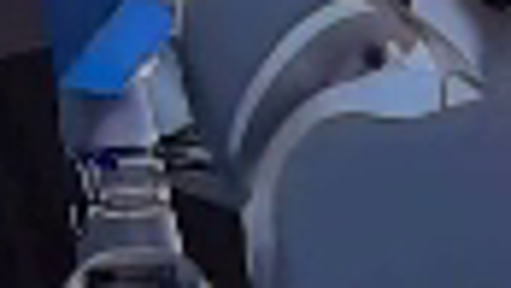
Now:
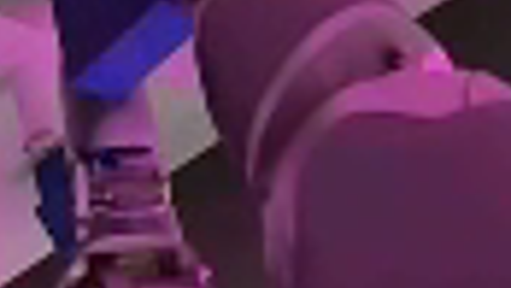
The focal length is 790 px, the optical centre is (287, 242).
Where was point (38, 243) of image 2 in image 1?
out of view
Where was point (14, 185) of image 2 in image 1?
out of view
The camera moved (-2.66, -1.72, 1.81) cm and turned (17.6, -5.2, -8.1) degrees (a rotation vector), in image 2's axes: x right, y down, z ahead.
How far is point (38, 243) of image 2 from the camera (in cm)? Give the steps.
Same point in image 1: out of view, so can't triangulate
Depth by eye ~ 29.3 cm
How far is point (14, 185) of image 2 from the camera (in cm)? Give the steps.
Same point in image 1: out of view, so can't triangulate
Depth by eye ~ 23.5 cm
